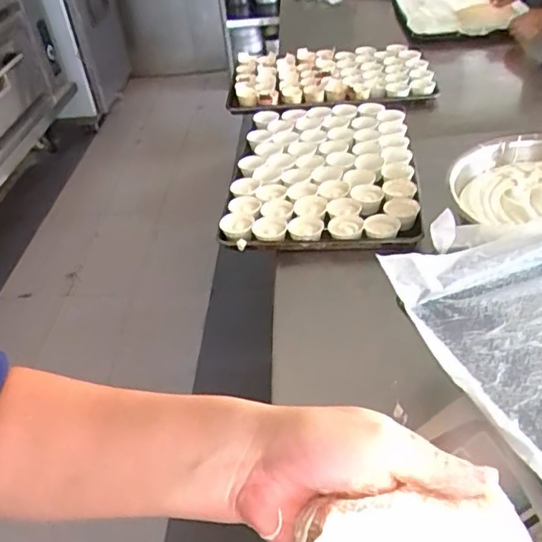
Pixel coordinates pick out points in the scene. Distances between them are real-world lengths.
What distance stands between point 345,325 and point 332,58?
3.275 ft

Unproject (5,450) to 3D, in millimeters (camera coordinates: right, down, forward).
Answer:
(-170, 115, 365)

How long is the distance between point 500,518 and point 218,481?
0.506ft

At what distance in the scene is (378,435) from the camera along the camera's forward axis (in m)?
0.309

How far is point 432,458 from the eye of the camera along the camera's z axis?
1.024 feet

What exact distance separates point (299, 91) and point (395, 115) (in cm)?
31.3

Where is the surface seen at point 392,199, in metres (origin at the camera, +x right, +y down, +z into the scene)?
(0.246, -0.145, 1.159)

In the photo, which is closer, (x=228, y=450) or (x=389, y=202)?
(x=228, y=450)

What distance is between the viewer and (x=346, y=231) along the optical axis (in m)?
1.086

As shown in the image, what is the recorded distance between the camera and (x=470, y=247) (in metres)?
0.784

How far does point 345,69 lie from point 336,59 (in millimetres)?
61

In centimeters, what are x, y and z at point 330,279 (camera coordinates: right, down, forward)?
(11.2, 1.5, 106.8)

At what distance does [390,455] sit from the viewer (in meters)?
0.305

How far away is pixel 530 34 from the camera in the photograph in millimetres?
1787

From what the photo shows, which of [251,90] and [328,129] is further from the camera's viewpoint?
[251,90]

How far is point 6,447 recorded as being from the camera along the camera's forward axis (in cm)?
36.6

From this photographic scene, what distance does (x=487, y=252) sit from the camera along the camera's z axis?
2.516 feet

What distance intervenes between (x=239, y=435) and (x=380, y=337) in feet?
2.427

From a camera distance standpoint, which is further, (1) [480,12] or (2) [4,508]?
(1) [480,12]

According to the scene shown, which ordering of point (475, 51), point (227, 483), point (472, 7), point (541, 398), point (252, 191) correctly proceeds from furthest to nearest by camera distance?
1. point (472, 7)
2. point (475, 51)
3. point (252, 191)
4. point (541, 398)
5. point (227, 483)

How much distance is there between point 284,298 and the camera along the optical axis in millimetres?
1140

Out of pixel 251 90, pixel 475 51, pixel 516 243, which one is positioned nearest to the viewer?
pixel 516 243

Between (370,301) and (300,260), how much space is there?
163 millimetres
